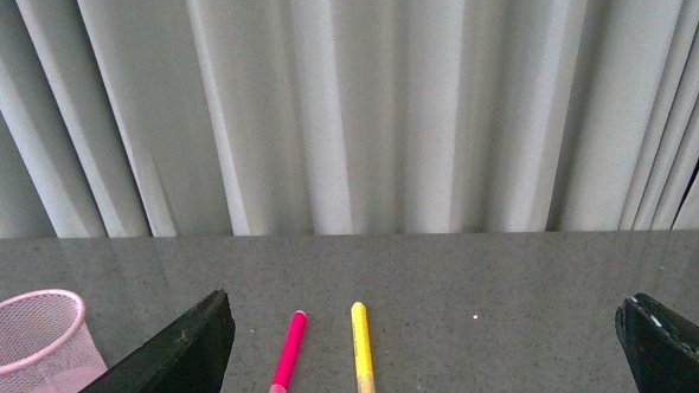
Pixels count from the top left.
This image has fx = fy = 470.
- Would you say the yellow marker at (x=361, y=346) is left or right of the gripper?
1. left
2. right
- 1
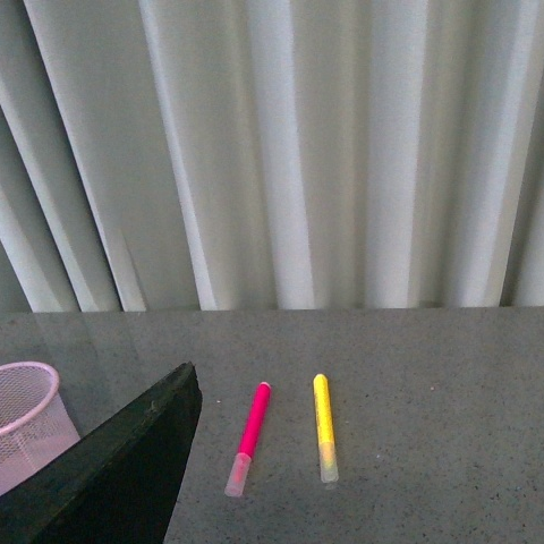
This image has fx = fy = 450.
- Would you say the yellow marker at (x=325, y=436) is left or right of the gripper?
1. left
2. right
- 1
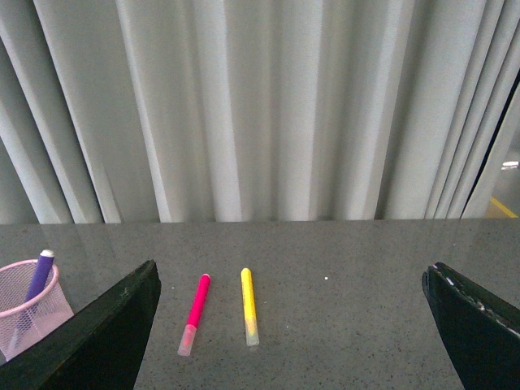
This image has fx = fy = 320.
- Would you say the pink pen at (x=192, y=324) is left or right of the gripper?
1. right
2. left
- 2
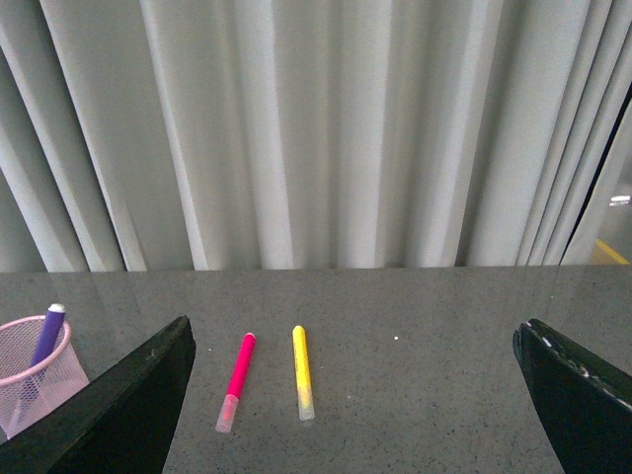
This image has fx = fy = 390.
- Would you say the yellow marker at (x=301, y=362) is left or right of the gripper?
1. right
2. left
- 2
